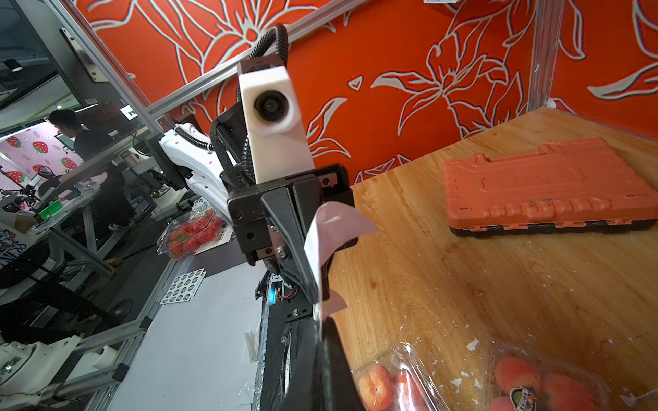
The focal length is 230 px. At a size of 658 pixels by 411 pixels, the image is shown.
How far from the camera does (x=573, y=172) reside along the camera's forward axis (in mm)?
401

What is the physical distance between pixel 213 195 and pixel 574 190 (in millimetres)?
646

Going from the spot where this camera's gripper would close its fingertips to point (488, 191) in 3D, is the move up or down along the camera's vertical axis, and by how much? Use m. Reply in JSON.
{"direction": "up", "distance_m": 0.067}

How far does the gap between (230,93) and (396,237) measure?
0.556 m

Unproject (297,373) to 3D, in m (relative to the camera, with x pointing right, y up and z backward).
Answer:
(-0.007, -0.047, -0.067)

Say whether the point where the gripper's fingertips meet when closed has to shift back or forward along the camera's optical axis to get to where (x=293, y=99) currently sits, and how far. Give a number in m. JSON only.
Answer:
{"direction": "forward", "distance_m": 0.077}

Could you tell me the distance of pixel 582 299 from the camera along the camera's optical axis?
0.321m

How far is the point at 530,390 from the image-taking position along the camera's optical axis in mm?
254

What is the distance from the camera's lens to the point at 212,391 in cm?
43.5

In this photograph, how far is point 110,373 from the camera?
543mm

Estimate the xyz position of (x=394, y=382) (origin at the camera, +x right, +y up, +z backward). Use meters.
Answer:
(0.090, -0.208, -0.283)

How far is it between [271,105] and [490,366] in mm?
404

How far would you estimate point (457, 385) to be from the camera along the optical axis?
1.011ft

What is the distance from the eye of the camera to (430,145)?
756 mm

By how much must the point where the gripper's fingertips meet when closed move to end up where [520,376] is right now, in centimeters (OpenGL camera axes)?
(22.7, -13.8, -16.9)

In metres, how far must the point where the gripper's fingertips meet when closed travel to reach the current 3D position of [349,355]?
0.353

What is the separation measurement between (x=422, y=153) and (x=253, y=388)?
2.432 ft

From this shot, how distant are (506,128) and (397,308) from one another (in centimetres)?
58.7

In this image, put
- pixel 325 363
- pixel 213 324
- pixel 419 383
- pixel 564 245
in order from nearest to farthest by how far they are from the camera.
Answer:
pixel 325 363, pixel 419 383, pixel 564 245, pixel 213 324

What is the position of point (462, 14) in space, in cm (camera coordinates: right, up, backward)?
(35.2, 43.3, -57.4)

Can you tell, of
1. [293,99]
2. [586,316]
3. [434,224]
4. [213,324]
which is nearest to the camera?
[293,99]

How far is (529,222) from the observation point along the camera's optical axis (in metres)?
0.390

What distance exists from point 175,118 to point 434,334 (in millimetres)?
776

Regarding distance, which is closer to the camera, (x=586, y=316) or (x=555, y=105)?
(x=586, y=316)

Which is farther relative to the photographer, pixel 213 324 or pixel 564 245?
pixel 213 324

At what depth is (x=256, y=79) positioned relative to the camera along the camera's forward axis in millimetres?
159

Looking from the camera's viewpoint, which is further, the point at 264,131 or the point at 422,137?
the point at 422,137
